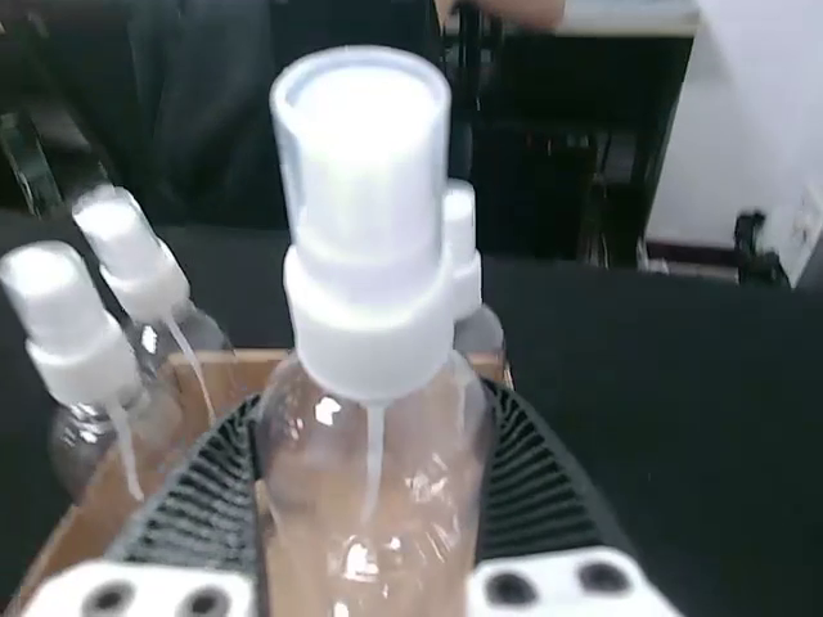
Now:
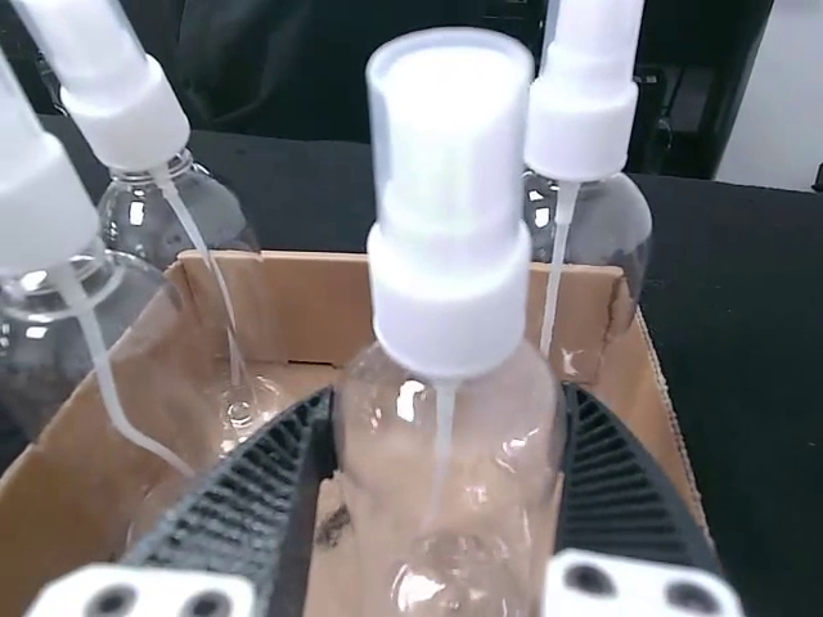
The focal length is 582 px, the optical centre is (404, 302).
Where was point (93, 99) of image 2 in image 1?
[124, 275]
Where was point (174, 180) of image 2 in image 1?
[176, 320]
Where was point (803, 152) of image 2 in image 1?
[723, 205]
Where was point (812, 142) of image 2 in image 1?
[730, 196]
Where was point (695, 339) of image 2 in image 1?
[577, 403]
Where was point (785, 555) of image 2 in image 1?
hidden
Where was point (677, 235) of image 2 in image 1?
[568, 316]
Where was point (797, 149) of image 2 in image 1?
[718, 203]
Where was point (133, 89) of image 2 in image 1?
[152, 269]
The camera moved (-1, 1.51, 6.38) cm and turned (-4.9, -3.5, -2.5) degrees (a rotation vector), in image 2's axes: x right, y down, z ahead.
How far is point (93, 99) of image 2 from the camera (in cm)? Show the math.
Match in image 1: (124, 275)
Lens distortion: small
Corrected for the turn = (124, 275) rotated by (4.9, 3.5, 2.5) degrees = (167, 215)
Parallax in y = 215 - 99 = 116 px
Pixels from centre = 215 - 302 = -87 px
Depth = (focal length * move down - pixels from centre * move ahead) / parallax = (582 * 1.51 - (-87) * 6.38) / 116 = (878.82 - (-555.06)) / 116 = 1433.88 / 116 = 12.4 cm
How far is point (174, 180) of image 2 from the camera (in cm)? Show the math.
Match in image 1: (176, 320)
Lens distortion: small
Corrected for the turn = (176, 320) rotated by (4.9, 3.5, 2.5) degrees = (216, 261)
Parallax in y = 261 - 180 = 81 px
Pixels from centre = 261 - 302 = -41 px
Depth = (focal length * move down - pixels from centre * move ahead) / parallax = (582 * 1.51 - (-41) * 6.38) / 81 = (878.82 - (-261.58)) / 81 = 1140.4 / 81 = 14.1 cm
